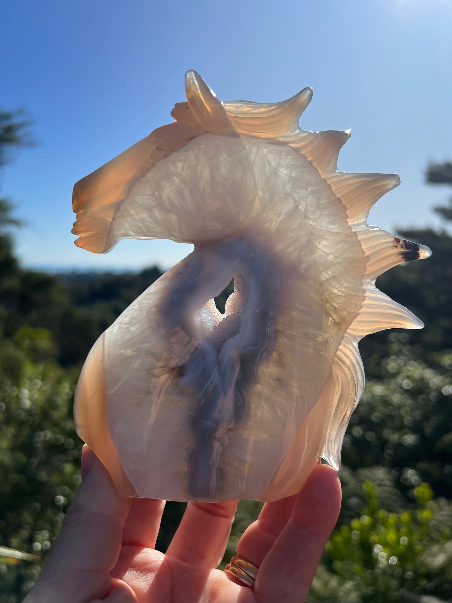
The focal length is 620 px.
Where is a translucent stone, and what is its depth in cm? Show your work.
Position in the image: (275, 312)
Edges: (202, 499), (269, 104)
Size in pixels = sqrt((269 - 202)^2 + (499 - 104)^2) = 401 px
Physical size ≈ 14.0 cm
Distance = focal length * physical size / size in pixels = 620 * 14.0 / 401 = 21.6 cm
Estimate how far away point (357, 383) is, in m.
0.230
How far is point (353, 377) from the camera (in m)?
0.230
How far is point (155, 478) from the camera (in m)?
0.215
